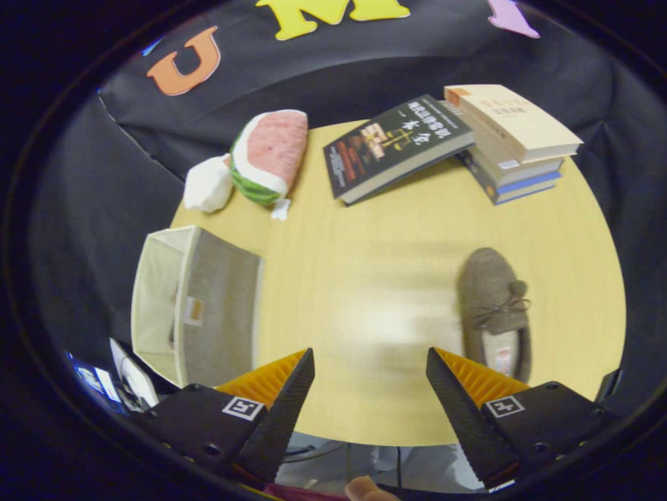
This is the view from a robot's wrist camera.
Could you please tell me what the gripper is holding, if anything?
The gripper is not holding anything; its jaws are open and empty.
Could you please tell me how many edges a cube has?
A cube has twelve edges.
What's the z-distance of the table at [384, 277] from the camera?
33.7 centimeters
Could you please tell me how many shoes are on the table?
One shoe.
which one closer to camera, the surface at [413, 101] or the surface at [371, 403]?
the surface at [371, 403]
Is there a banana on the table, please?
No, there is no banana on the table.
Based on this photo, what's the distance between the table at [384, 277] and the surface at [285, 333]?
19.5 centimeters
